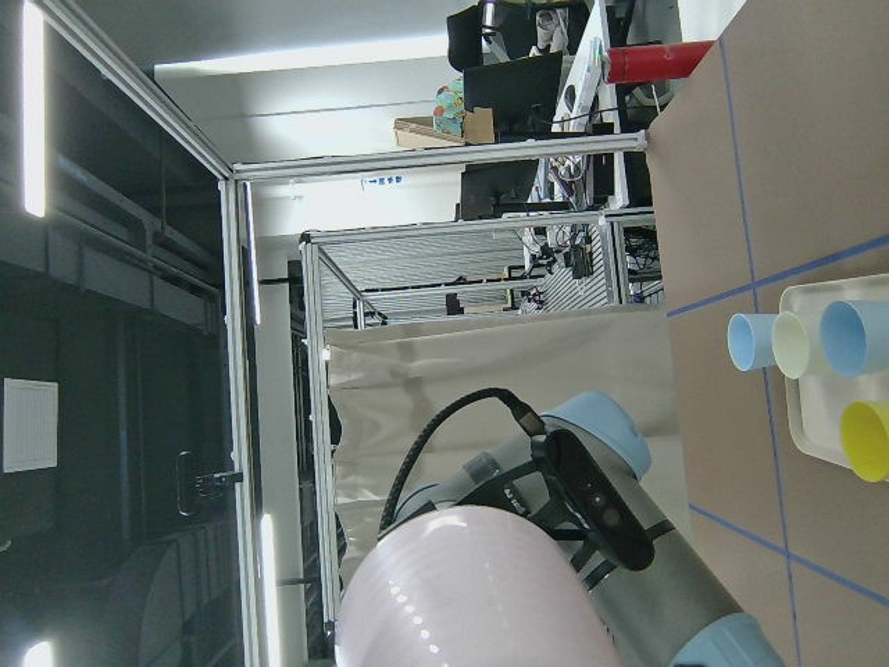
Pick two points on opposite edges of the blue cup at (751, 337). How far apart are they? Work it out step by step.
Actual size ≈ 6.8 cm
Opposite edges: (751, 314), (751, 368)
Size in pixels = 368 - 314 = 54 px
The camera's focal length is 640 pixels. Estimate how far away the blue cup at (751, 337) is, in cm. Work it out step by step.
Distance = focal length × actual size / size in pixels = 640 × 6.8 / 54 = 80.6 cm
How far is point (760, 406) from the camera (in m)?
0.98
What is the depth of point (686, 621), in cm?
36.3
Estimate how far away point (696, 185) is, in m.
1.15
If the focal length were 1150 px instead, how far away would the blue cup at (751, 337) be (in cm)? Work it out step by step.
Distance = focal length × actual size / size in pixels = 1150 × 6.8 / 54 = 144.8 cm
